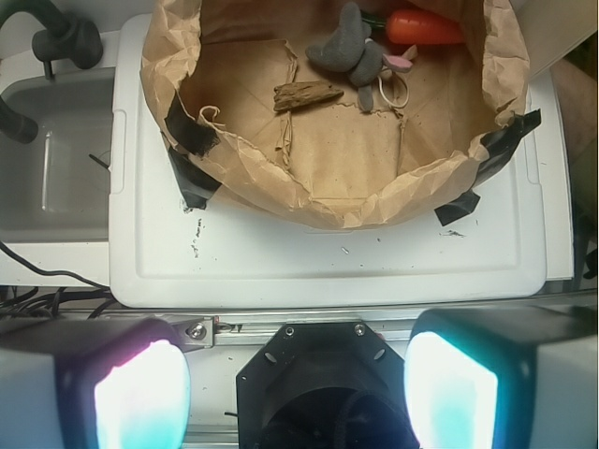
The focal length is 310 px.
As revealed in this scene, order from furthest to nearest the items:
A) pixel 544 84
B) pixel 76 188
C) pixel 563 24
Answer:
pixel 76 188
pixel 544 84
pixel 563 24

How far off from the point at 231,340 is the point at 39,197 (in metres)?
0.291

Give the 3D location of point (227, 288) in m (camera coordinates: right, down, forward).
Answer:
(-0.051, 0.054, 0.279)

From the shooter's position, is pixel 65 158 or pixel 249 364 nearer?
pixel 249 364

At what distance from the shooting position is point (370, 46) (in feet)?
0.858

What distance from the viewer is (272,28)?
287mm

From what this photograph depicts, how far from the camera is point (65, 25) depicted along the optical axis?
0.266m

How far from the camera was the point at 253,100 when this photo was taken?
286mm

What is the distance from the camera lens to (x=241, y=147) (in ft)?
0.518

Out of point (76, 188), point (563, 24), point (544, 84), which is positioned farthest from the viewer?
point (76, 188)

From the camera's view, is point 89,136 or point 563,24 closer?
point 563,24

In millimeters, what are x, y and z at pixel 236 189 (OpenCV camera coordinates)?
(-28, -23, 179)

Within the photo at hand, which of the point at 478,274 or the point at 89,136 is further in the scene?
the point at 89,136

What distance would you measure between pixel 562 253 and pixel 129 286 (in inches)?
16.26

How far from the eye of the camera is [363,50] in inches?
10.32

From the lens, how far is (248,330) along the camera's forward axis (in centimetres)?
27.8

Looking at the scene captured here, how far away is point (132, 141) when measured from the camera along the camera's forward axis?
0.944 ft

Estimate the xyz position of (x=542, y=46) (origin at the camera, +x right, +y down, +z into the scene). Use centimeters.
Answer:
(24.5, -17.4, 26.1)

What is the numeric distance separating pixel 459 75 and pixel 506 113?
0.418ft

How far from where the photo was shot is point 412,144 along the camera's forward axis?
0.894ft

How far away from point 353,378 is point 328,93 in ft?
0.777

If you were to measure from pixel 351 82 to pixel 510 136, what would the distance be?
0.167 meters

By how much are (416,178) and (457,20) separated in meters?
0.172
